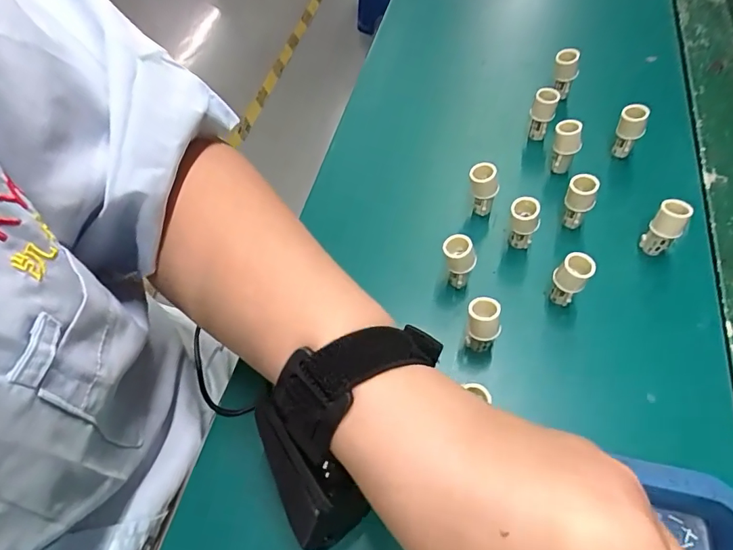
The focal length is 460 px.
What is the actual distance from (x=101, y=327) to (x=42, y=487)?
6.3 cm

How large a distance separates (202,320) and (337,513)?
11.7cm

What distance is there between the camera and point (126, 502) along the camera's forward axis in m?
0.244

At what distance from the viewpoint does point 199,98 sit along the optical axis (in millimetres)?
247

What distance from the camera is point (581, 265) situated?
0.293m

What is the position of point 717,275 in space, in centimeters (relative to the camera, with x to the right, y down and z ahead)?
(24.0, 0.0, 31.8)

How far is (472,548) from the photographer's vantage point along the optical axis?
14.7 centimetres

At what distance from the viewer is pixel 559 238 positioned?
0.356 metres

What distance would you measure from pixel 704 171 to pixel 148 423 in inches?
17.23

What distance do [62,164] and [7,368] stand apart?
0.296 ft

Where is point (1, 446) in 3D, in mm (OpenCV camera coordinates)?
(-120, 56, 152)

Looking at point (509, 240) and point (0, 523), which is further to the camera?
point (509, 240)

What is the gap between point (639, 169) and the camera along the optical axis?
36.7 centimetres

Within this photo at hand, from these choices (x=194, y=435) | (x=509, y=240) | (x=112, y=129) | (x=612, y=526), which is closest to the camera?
(x=612, y=526)

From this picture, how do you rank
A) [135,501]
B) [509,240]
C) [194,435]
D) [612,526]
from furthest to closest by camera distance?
[509,240]
[194,435]
[135,501]
[612,526]

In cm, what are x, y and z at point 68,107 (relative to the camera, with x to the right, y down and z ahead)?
(-12.7, -7.1, 19.7)

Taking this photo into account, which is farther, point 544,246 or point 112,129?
point 544,246

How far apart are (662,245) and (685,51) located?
25.1 cm

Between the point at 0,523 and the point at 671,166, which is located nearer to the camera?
the point at 0,523

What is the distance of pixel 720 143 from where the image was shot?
0.379 m

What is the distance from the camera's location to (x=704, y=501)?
231 millimetres

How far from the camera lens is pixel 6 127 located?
176mm

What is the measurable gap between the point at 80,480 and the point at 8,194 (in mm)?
115
